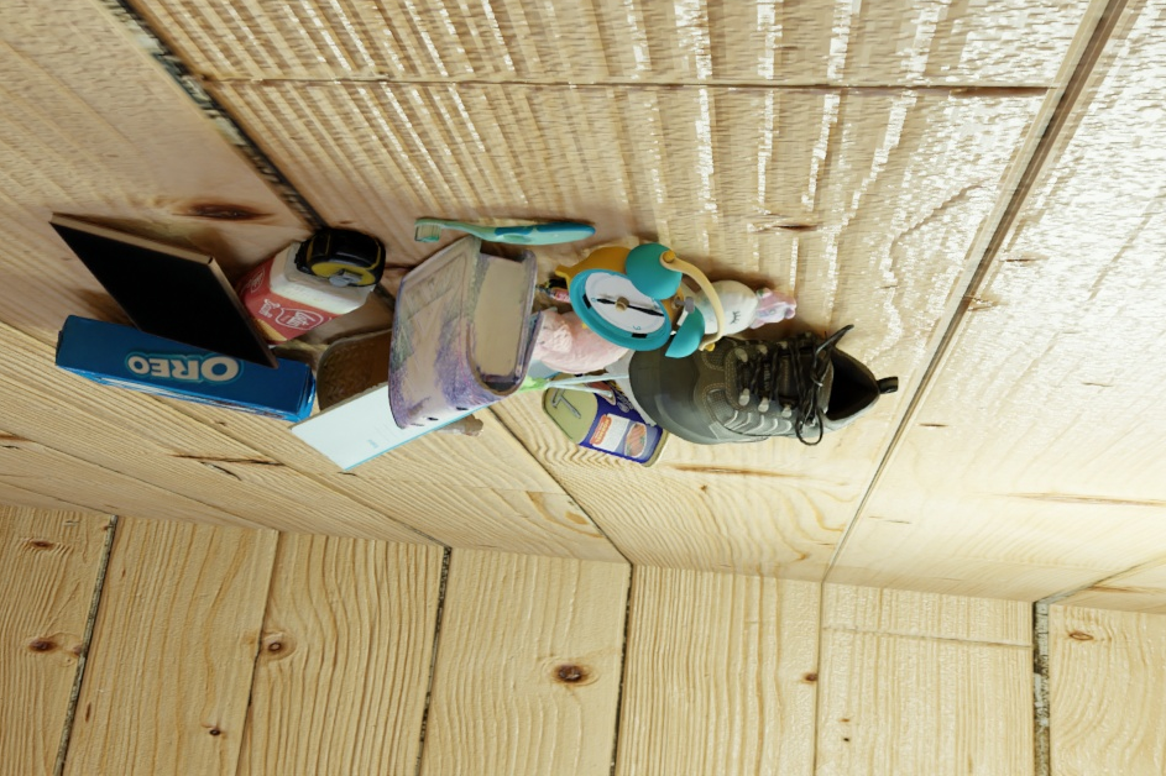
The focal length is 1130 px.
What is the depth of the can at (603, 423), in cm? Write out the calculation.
Edges: (543, 398), (665, 435)
Actual size across the line of sight ≈ 13.0 cm
Size in the image = sqrt((665 - 543)^2 + (435 - 398)^2) = 127 px
Depth = focal length * actual size / size in the image = 1130 * 13.0 / 127 = 115.7 cm
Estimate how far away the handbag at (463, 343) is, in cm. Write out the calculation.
Edges: (463, 237), (463, 416)
Actual size across the line of sight ≈ 14.1 cm
Size in the image = 416 - 237 = 179 px
Depth = focal length * actual size / size in the image = 1130 * 14.1 / 179 = 89.0 cm
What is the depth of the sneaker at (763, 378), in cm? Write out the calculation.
Edges: (638, 405), (898, 378)
Actual size across the line of sight ≈ 22.0 cm
Size in the image = sqrt((898 - 638)^2 + (405 - 378)^2) = 261 px
Depth = focal length * actual size / size in the image = 1130 * 22.0 / 261 = 95.2 cm
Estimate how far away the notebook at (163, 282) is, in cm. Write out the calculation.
Edges: (50, 220), (275, 364)
Actual size across the line of sight ≈ 23.3 cm
Size in the image = sqrt((275 - 50)^2 + (364 - 220)^2) = 267 px
Depth = focal length * actual size / size in the image = 1130 * 23.3 / 267 = 98.6 cm
